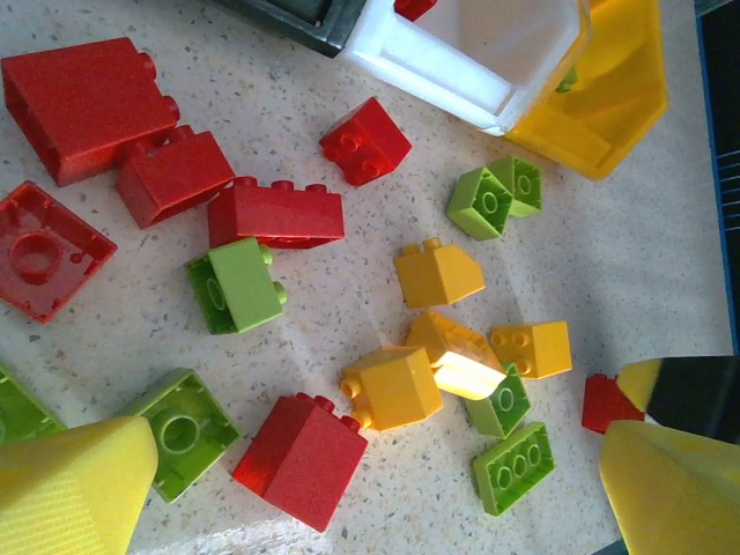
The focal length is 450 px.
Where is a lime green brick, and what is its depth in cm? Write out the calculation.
Position in the image: (237, 294)
Opposite edges: (222, 246), (253, 326)
Span in pixels = √((253 - 222)² + (326 - 246)²) = 86 px
True span ≈ 3.1 cm
Distance from the camera = focal length × true span / span in pixels = 450 × 3.1 / 86 = 16.2 cm
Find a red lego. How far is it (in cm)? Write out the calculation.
Position in the image: (298, 463)
Opposite edges: (276, 505), (334, 407)
Span in pixels = √((334 - 276)² + (505 - 407)²) = 114 px
True span ≈ 4.1 cm
Distance from the camera = focal length × true span / span in pixels = 450 × 4.1 / 114 = 16.2 cm
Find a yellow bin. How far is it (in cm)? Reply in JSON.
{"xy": [607, 104], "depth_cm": 34.2}
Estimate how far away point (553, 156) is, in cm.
31.0
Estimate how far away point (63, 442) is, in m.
0.08
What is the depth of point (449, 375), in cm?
22.3
